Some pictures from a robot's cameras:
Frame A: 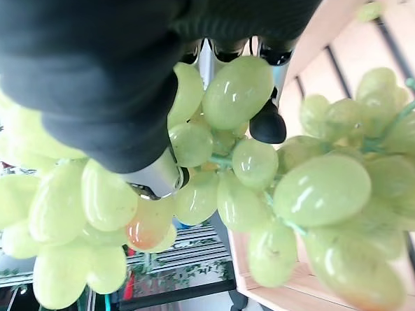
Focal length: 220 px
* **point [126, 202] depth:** 3.7 inches.
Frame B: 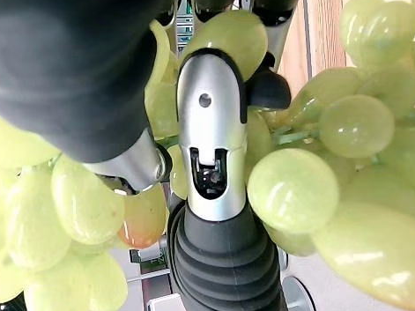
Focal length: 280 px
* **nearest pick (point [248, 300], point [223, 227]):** Point [223, 227].
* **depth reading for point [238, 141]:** 3.9 inches.
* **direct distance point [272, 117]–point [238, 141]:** 1.4 inches.
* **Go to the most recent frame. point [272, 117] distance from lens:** 5.1 inches.
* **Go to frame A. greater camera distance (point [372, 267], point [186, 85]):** Point [186, 85].
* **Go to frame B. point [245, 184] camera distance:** 4.6 inches.
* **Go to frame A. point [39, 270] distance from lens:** 3.9 inches.
